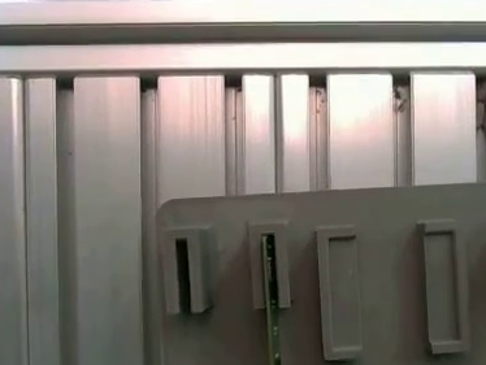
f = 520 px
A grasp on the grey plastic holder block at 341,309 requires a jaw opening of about 1.8 cm.
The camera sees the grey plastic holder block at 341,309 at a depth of 22.7 cm.
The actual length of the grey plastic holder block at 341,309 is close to 5.8 cm.
